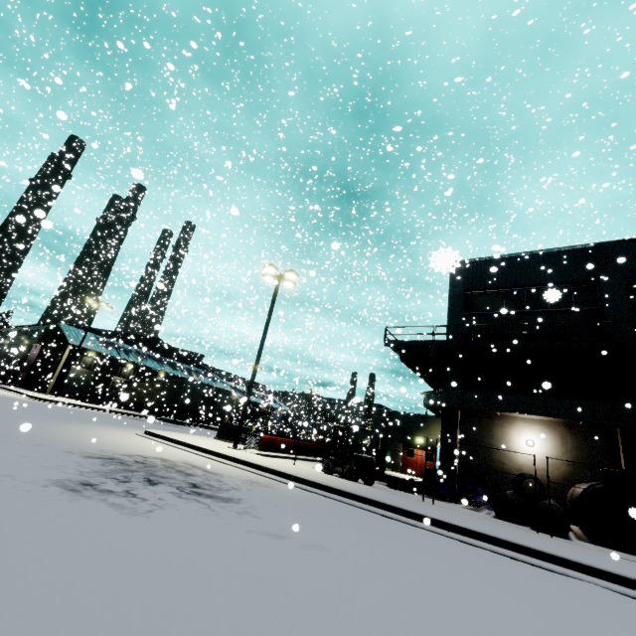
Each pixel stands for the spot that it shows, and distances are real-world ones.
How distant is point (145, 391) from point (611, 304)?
136 ft

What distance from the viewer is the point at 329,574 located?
160 inches

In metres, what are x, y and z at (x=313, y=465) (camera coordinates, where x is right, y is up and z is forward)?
(-0.25, -8.19, 17.64)

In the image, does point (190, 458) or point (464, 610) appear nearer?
point (464, 610)

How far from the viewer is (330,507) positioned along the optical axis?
823 centimetres

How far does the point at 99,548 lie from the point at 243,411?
13199 mm

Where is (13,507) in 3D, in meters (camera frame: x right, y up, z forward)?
(-3.94, -2.45, 4.12)

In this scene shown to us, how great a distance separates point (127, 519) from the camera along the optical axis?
4520mm

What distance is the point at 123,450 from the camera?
10.3m

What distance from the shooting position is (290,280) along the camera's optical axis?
19.6m

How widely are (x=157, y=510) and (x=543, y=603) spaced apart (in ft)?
19.7

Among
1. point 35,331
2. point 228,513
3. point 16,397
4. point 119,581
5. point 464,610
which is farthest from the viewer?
point 35,331

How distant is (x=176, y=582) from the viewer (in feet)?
10.3

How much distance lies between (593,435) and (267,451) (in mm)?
16701

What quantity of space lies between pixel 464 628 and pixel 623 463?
1700cm

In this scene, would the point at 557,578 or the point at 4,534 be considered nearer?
the point at 4,534

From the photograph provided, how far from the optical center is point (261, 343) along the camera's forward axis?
1775 cm

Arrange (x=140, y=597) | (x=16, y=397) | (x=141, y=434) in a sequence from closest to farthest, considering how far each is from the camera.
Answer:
(x=140, y=597) → (x=141, y=434) → (x=16, y=397)

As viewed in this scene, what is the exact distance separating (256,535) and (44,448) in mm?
6815

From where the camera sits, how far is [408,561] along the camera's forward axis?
17.2 ft

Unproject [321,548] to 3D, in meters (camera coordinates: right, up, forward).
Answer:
(0.05, -3.62, 5.01)

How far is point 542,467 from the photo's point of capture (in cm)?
1616

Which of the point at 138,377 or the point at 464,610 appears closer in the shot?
the point at 464,610
